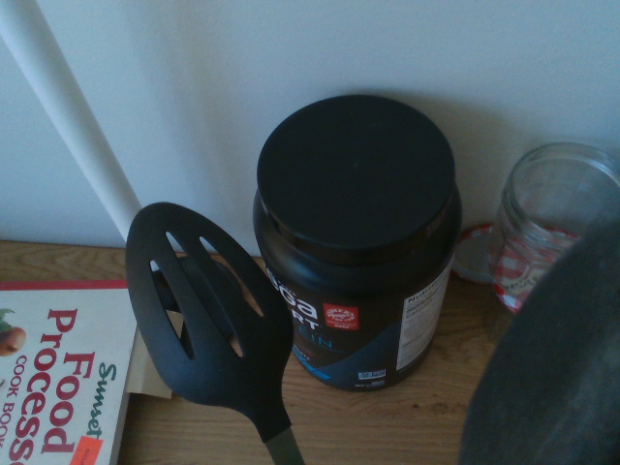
the point at (5,349) compared to the point at (133,76), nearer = The point at (133,76).
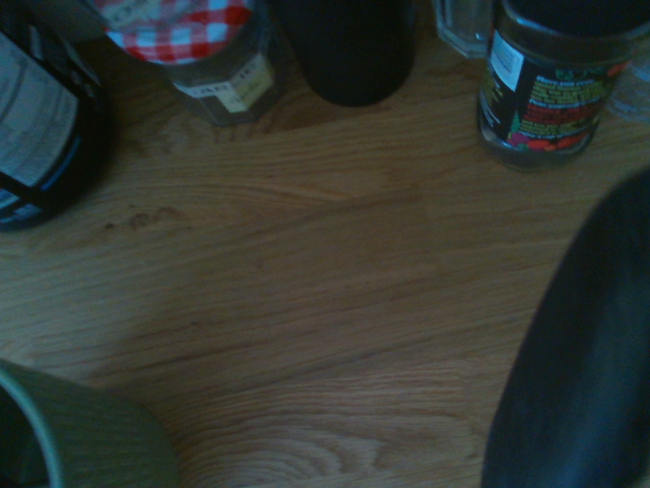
the point at (574,102) compared to the point at (146,281), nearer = The point at (574,102).
